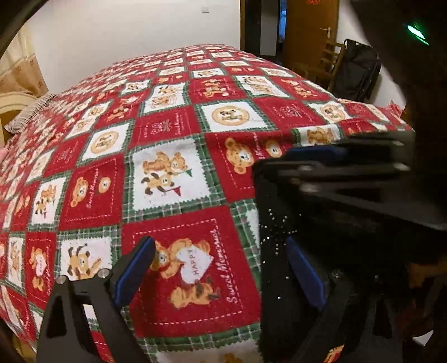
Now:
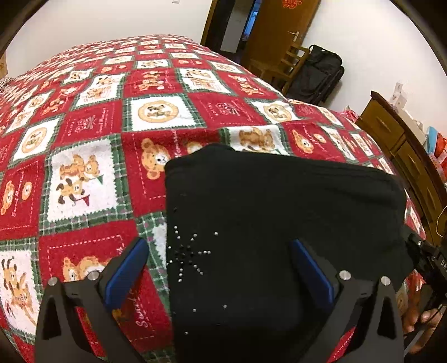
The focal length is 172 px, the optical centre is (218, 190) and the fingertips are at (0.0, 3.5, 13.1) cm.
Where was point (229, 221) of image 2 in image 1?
[314, 204]
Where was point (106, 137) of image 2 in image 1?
[189, 137]
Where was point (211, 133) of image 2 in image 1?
[286, 133]
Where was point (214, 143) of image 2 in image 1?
[289, 142]
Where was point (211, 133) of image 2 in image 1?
[285, 133]
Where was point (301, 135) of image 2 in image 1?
[355, 132]
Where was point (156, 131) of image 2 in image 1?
[236, 132]
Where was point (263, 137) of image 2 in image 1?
[326, 136]
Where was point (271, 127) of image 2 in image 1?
[331, 126]
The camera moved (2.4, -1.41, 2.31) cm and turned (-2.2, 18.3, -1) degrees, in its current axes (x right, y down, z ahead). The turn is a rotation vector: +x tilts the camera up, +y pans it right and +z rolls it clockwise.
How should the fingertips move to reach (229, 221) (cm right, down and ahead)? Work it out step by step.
Same point in image 1: (314, 204)
Lens distortion: noticeable, but triangulation still works here
Without the rotation = (314, 204) rotated by (2.2, -18.3, 1) degrees = (251, 197)
Parallax in y = 197 - 221 = -24 px
Pixels from centre = 197 - 190 = 7 px
Depth = (focal length × move down - pixels from centre × move ahead) / parallax = (172 × (-1.41) - 7 × 2.31) / (-24) = (-242.52 - 16.17) / (-24) = -258.69 / (-24) = 10.8 cm
Right of the camera = (x - centre x) × depth / focal length = (229 - 218) × 10.8 / 172 = 0.7 cm
Down from the camera = (y - centre y) × depth / focal length = (221 - 190) × 10.8 / 172 = 1.9 cm
From the fingertips = (right, down, depth) - fingertips = (0.7, 1.9, 10.8) - (0.0, 3.5, 13.1) = (0.7, -1.6, -2.3) cm
Would closing now pinch that exact spot? no
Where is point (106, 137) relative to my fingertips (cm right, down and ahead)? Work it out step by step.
Same point in image 1: (189, 137)
Lens distortion: too large to triangulate
Depth by eye ≈ 13.6 cm
Right of the camera ≈ -11.0 cm
Down from the camera ≈ -5.2 cm
From the fingertips = (right, down, depth) - fingertips = (-11.0, -5.2, 13.6) - (0.0, 3.5, 13.1) = (-11.0, -8.7, 0.5) cm
Would closing now pinch that exact spot? no
